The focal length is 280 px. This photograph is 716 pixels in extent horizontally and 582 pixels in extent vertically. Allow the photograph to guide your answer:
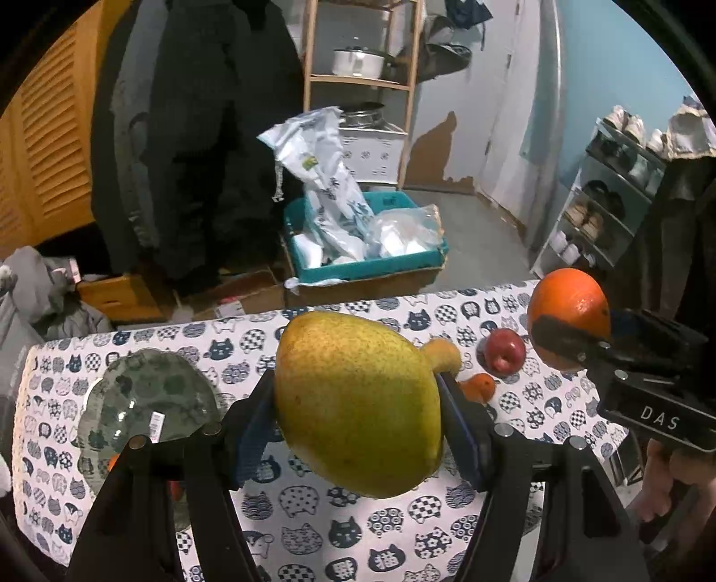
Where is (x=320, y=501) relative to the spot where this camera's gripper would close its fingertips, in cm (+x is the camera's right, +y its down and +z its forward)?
(-3.7, 17.7, 10.3)

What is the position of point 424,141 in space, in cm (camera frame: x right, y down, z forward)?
(42.3, -99.9, 146.3)

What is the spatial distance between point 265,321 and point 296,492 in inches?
9.34

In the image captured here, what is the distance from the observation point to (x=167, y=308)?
0.775 meters

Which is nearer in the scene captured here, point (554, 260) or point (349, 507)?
point (349, 507)

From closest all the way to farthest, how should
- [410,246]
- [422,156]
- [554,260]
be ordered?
[410,246]
[554,260]
[422,156]

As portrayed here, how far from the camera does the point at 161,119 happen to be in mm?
315

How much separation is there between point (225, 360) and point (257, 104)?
0.488 m

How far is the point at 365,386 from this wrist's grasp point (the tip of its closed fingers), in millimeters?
48

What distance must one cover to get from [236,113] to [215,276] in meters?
0.542

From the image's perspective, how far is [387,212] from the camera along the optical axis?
0.585 metres

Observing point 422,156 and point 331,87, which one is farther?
point 422,156

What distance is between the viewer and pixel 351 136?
64.1cm

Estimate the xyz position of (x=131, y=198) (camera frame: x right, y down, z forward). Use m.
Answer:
(-0.467, -0.215, 0.397)

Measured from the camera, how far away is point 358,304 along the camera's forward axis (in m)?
0.427

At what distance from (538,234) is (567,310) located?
1.564 m

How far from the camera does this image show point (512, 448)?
0.060m

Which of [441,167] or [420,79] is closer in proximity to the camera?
[420,79]

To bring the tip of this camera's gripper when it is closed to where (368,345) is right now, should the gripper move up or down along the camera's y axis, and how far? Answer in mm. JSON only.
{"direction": "up", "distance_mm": 20}

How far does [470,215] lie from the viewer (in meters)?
1.574

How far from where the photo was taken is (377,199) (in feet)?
2.458

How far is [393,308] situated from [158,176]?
49.0cm

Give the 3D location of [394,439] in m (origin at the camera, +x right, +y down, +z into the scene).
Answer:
(0.012, 0.044, 0.080)

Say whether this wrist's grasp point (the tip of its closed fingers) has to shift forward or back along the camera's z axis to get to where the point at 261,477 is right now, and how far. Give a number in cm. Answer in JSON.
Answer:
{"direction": "forward", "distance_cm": 11.7}

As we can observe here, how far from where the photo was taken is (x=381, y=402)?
82mm

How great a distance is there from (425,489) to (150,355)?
41.5cm

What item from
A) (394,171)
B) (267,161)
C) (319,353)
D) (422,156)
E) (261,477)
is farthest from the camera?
(422,156)
